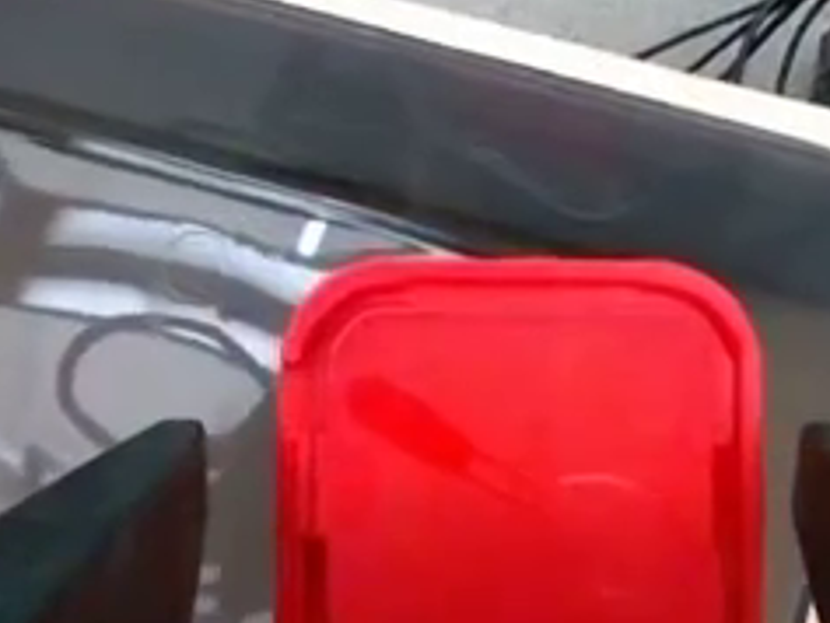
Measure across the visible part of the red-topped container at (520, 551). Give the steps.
Real size ≈ 4.4 cm
Edges: (278, 574), (761, 574)
Size in the image = 761 − 278 = 483 px
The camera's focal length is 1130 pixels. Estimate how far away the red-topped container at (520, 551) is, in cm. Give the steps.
Depth = focal length × real size ÷ size in the image = 1130 × 4.4 ÷ 483 = 10.3 cm
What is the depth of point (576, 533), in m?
0.103
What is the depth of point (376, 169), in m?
0.178
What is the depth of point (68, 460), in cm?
19.4
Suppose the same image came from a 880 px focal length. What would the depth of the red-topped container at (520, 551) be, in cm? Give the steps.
Depth = focal length × real size ÷ size in the image = 880 × 4.4 ÷ 483 = 8.0 cm
